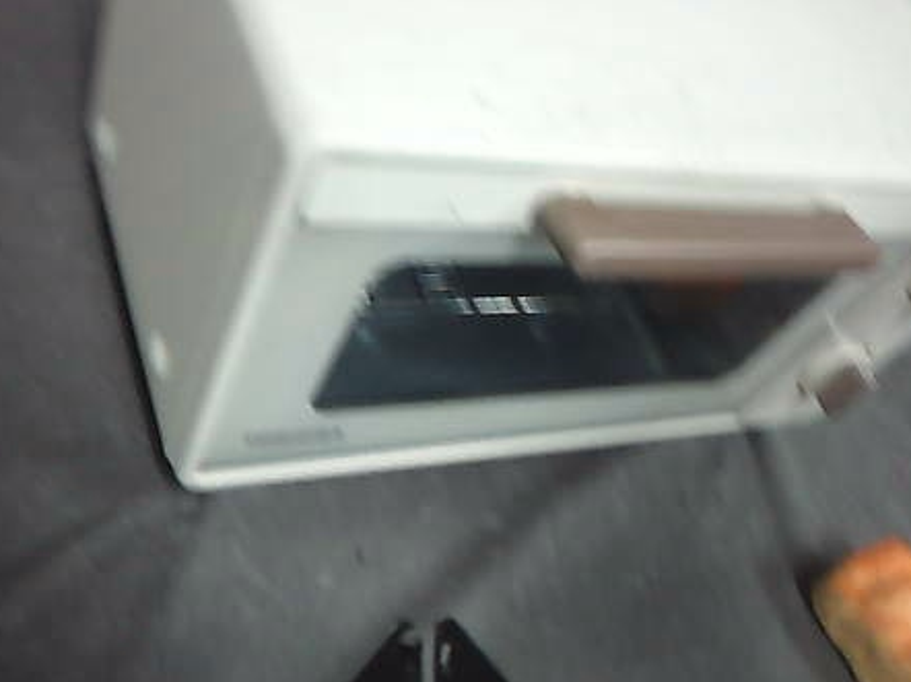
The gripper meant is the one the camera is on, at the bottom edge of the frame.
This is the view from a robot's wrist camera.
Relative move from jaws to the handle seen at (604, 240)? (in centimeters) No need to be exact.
5 centimeters right, 3 centimeters up and 17 centimeters forward to reach the handle seen at (604, 240).
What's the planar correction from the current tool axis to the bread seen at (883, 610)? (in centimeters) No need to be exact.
Aligning the claw with the bread seen at (883, 610) in the gripper frame takes 22 centimeters right and 17 centimeters down.
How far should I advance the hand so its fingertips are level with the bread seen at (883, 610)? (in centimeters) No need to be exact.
That'd be 29 centimeters.
